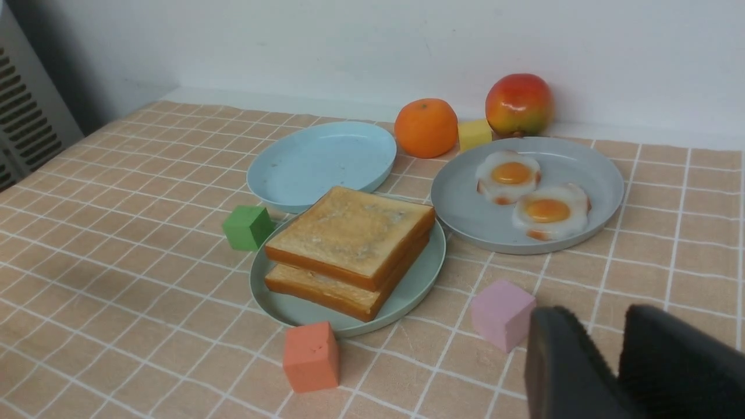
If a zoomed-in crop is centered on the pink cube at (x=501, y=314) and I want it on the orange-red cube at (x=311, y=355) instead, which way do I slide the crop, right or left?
left
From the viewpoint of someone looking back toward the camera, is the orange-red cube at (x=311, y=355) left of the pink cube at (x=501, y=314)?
no
